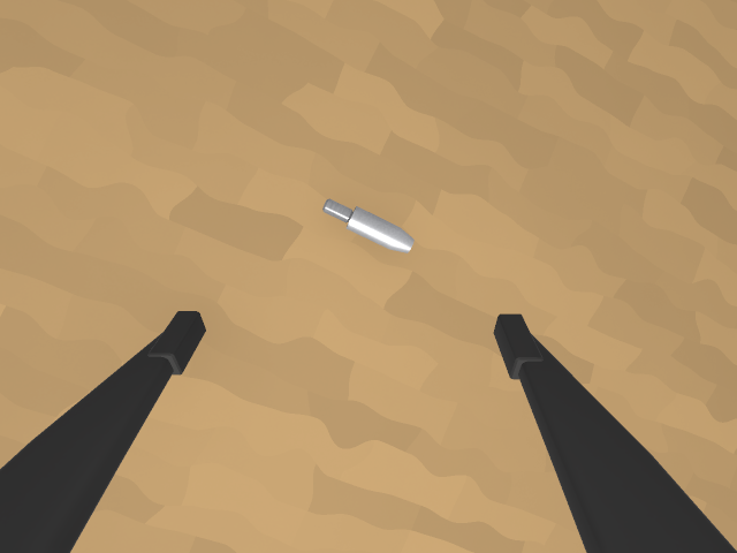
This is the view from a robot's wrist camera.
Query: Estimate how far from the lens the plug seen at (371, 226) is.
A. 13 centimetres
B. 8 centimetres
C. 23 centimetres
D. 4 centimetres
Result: A
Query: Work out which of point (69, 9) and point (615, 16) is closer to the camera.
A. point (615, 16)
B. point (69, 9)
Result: B
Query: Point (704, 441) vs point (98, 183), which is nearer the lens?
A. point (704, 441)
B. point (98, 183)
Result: B
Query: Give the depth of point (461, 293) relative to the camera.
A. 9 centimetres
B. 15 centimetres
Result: B
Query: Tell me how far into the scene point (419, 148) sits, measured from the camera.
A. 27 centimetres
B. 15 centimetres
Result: B
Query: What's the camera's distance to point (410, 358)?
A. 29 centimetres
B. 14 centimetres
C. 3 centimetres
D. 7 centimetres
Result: B
